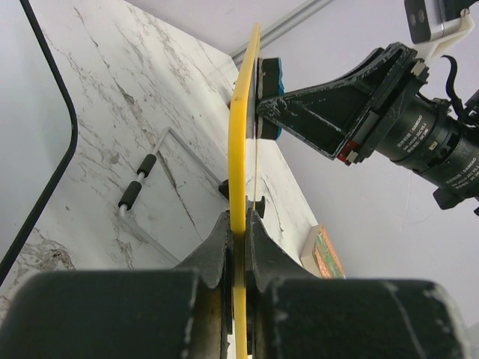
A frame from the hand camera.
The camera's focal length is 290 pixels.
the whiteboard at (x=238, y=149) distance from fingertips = 61mm
